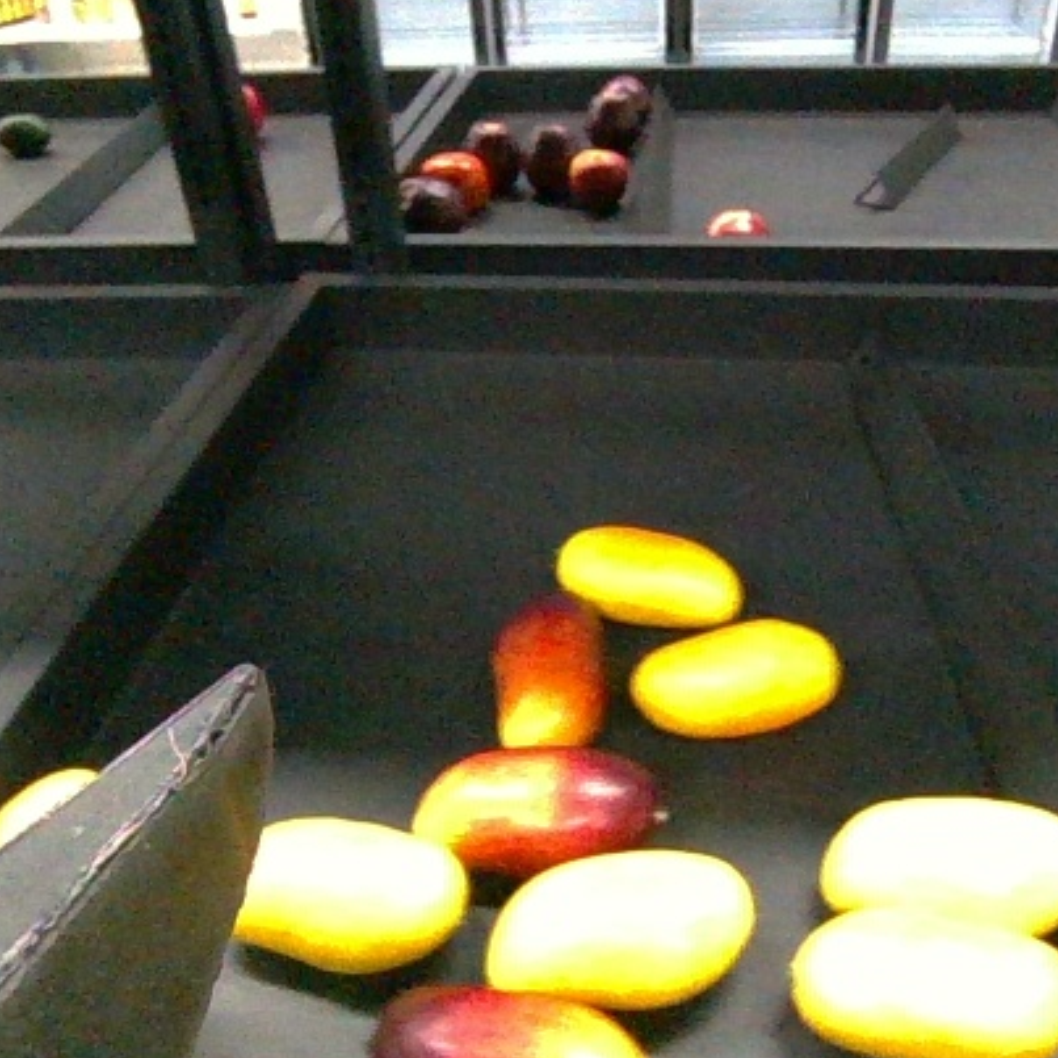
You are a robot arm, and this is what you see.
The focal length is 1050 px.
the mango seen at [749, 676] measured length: 12 centimeters.
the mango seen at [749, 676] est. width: 6 centimeters.
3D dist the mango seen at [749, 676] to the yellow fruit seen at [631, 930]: 18 centimeters.
